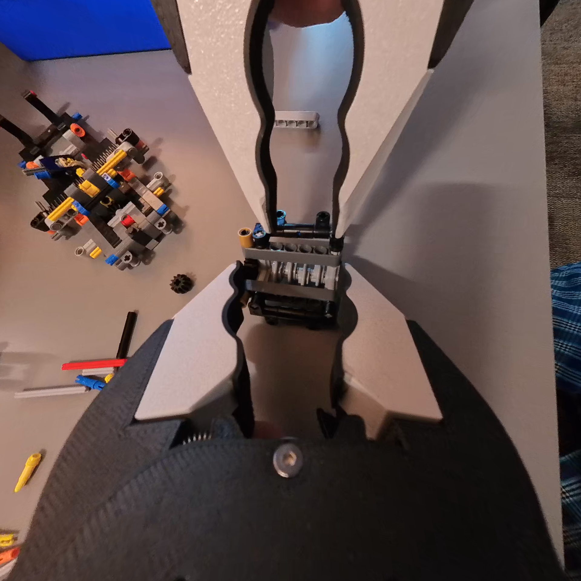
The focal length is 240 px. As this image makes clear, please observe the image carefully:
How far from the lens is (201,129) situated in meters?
0.203

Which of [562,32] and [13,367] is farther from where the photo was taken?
[562,32]

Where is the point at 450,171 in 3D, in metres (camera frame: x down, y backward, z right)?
(-0.077, -0.158, 0.103)

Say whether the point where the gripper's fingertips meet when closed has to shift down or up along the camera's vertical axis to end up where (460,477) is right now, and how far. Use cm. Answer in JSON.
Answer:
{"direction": "down", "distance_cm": 5.4}

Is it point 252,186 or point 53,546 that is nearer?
point 53,546

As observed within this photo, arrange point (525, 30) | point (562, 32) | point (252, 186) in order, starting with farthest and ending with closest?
point (562, 32) → point (525, 30) → point (252, 186)

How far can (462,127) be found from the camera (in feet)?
0.538

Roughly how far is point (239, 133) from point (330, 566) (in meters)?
0.113

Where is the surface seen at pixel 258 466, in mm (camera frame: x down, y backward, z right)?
(35, -48, -6)

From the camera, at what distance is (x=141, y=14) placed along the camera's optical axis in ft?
0.686

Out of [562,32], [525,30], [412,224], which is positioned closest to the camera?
[412,224]

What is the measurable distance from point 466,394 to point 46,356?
24.7 cm

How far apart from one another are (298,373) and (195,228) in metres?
0.126

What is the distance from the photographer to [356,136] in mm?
83

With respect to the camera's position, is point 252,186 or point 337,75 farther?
point 337,75

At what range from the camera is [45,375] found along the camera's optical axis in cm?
17.0

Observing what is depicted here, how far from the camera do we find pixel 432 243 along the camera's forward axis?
0.148 meters

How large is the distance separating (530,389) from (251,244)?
0.160 meters

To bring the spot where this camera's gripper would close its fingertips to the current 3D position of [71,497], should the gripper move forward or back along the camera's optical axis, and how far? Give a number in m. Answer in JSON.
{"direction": "back", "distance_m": 0.104}

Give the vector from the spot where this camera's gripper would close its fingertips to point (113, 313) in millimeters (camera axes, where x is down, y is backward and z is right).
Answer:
(32, -22, -126)

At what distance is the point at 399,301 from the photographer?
14.3cm

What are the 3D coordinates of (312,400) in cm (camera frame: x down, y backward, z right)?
(6.2, -13.7, 1.3)

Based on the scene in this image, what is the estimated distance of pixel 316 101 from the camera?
191mm

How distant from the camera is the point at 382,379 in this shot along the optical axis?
0.227 feet

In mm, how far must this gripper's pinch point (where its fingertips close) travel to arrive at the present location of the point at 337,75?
166

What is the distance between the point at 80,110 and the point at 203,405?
32.3 cm

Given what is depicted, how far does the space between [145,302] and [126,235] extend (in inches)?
1.99
